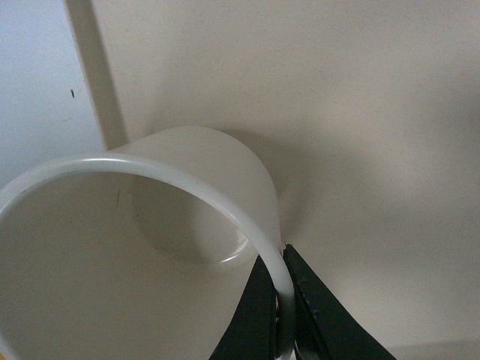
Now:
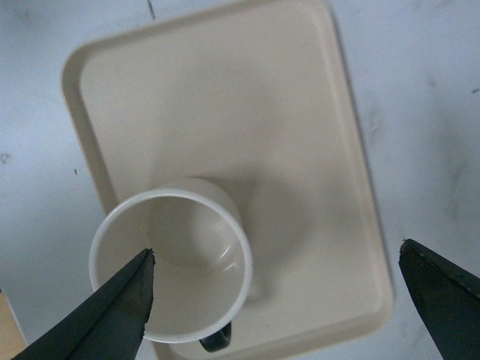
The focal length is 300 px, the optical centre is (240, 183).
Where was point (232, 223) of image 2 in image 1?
moved
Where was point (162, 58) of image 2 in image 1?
out of view
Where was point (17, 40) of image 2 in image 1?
out of view
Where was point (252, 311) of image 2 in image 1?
hidden
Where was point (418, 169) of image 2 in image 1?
out of view
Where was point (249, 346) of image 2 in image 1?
hidden
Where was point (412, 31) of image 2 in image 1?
out of view
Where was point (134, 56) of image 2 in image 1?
out of view
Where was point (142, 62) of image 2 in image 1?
out of view
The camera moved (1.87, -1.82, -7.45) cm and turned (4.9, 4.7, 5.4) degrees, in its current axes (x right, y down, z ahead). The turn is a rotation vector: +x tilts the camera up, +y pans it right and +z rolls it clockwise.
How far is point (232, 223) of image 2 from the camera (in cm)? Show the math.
Same point in image 1: it moved, so can't triangulate
Estimated depth ~ 16.8 cm
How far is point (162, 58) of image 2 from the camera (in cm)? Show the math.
Same point in image 1: out of view, so can't triangulate
Estimated depth ~ 23.8 cm
